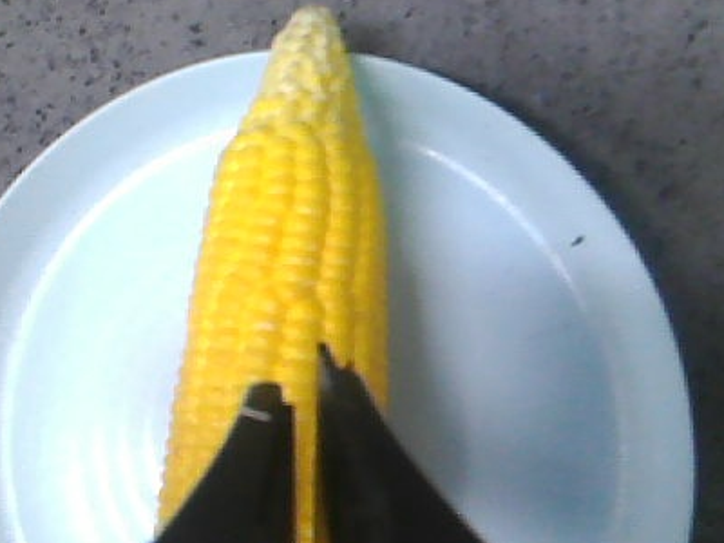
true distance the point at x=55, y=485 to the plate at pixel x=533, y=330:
126 millimetres.
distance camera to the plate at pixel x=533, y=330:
216 millimetres.
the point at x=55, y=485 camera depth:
229 millimetres.
